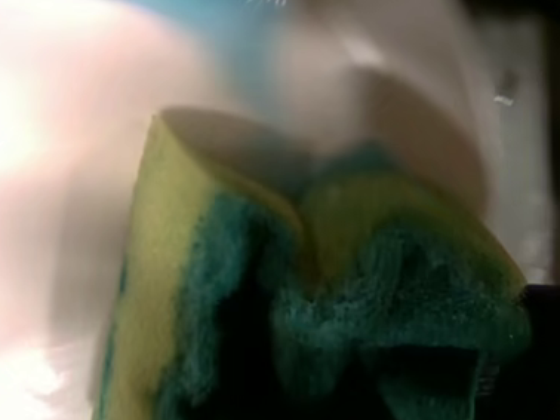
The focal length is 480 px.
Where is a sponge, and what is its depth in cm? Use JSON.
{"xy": [320, 312], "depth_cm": 7.4}
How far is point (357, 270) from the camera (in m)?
0.077
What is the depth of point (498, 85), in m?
0.135
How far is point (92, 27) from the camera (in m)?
0.076
